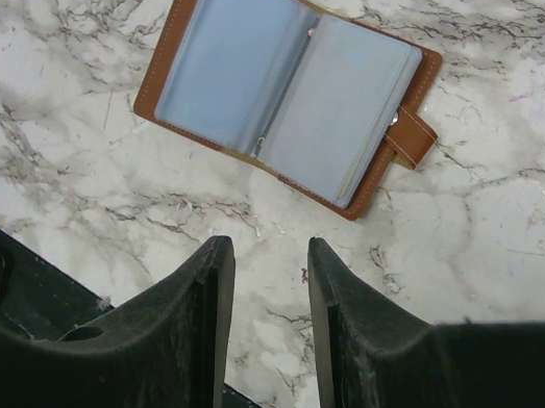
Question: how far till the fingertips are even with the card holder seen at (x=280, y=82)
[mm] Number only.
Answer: 143

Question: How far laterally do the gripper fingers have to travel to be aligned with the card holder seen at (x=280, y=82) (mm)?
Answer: 3 to the right

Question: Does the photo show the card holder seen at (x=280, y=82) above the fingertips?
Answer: yes

